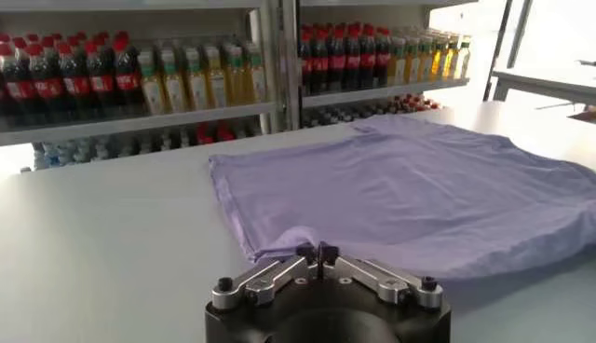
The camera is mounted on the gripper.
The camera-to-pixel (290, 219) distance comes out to forty centimetres.
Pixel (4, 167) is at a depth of one hundred twenty-four centimetres.
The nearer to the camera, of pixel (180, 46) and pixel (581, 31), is pixel (180, 46).
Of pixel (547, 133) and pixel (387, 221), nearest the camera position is pixel (387, 221).
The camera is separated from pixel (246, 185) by forty-eight centimetres.
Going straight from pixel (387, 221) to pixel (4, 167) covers one hundred fifty-seven centimetres.
